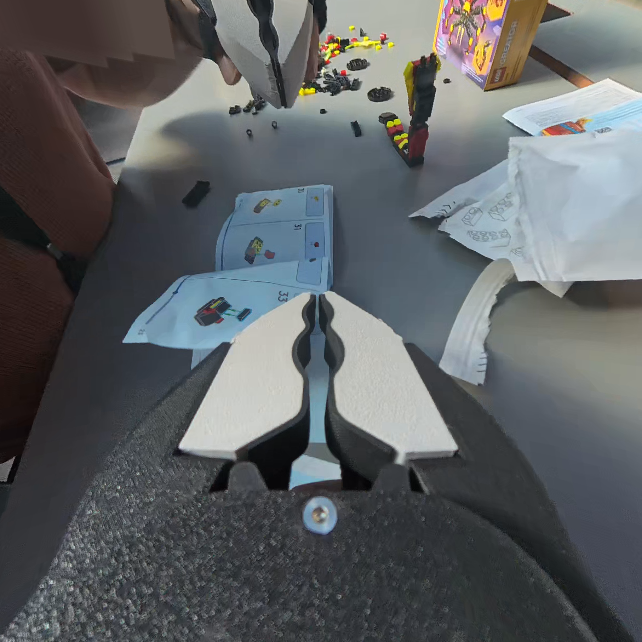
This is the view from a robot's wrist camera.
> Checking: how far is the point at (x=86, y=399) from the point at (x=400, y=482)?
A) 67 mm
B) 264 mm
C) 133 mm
B
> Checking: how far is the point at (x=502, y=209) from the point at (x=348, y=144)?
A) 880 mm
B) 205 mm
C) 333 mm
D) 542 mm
B
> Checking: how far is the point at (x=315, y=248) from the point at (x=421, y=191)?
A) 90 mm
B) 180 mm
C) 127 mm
C
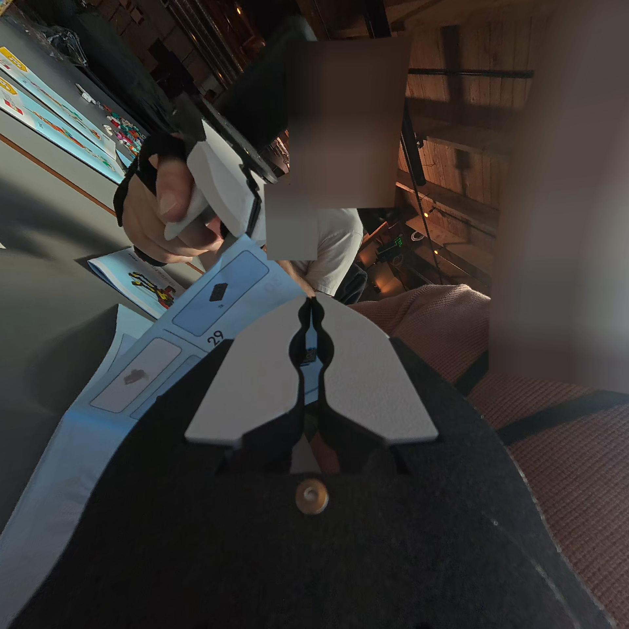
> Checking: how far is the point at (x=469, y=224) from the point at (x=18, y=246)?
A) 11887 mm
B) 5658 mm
B
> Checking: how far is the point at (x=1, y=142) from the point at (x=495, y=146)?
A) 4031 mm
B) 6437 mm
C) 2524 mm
A
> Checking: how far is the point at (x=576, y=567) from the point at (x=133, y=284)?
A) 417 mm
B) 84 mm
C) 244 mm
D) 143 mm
A
